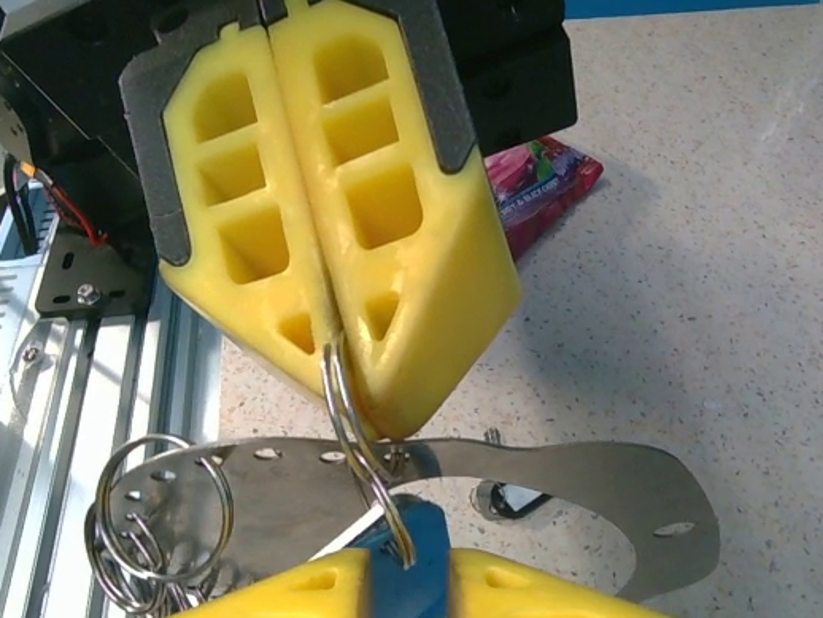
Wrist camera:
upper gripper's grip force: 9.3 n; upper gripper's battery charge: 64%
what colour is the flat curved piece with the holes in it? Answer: it's a silvery grey.
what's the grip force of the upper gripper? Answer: 9.3 n
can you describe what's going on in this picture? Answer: two sets of yellow gripper fingers face each other over a pale speckled surface, with the upper pair pinching some metal rings and a blue object between the lower pair. a flat, curved metal piece with holes lies beneath them, with more rings at its left end. there's also a shiny reddish packet behind the upper gripper and metal rails along the left side.
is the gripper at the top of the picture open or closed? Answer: it's closed, with its two fingers pressed together.
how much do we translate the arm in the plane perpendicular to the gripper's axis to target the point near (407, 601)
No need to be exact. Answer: left: 0 cm and down: 1 cm
